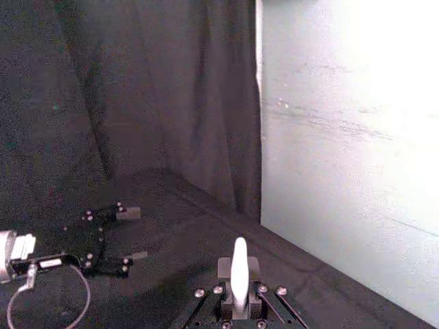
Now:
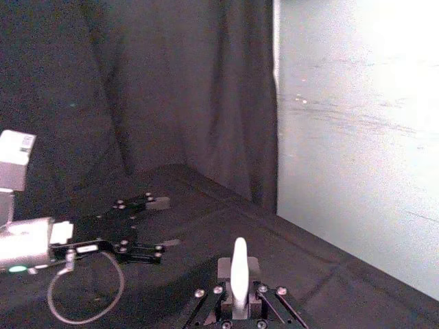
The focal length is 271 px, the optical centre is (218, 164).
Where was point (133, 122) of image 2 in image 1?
[113, 125]
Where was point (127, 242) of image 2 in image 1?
[93, 255]
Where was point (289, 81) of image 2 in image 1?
[272, 85]
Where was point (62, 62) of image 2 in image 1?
[36, 63]
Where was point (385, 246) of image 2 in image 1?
[365, 251]
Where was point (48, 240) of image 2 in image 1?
[8, 255]
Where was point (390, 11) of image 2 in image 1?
[369, 19]
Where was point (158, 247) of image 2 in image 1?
[125, 260]
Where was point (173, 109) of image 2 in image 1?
[154, 112]
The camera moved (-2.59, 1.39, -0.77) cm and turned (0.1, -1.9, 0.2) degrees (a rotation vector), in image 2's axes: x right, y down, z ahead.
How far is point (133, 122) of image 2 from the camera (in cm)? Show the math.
Match in image 1: (113, 125)
Lens distortion: small
With the camera's turn undone = (113, 125) rotated by (-0.1, 1.9, -0.2) degrees = (123, 126)
Parallax in x = 123 - 133 = -10 px
Pixels from centre = 123 - 218 = -95 px
Depth = (focal length * move right - pixels from centre * move ahead) / parallax = (271 * (-2.59) - (-95) * (-0.77)) / (-10) = (-701.89 - 73.15) / (-10) = -775.04 / (-10) = 77.5 cm
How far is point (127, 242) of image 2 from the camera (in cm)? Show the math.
Match in image 1: (93, 255)
Lens distortion: small
With the camera's turn undone = (93, 255) rotated by (-0.1, 1.9, -0.2) degrees = (104, 255)
Parallax in x = 104 - 127 = -23 px
Pixels from centre = 104 - 218 = -114 px
Depth = (focal length * move right - pixels from centre * move ahead) / parallax = (271 * (-2.59) - (-114) * (-0.77)) / (-23) = (-701.89 - 87.78) / (-23) = -789.67 / (-23) = 34.3 cm
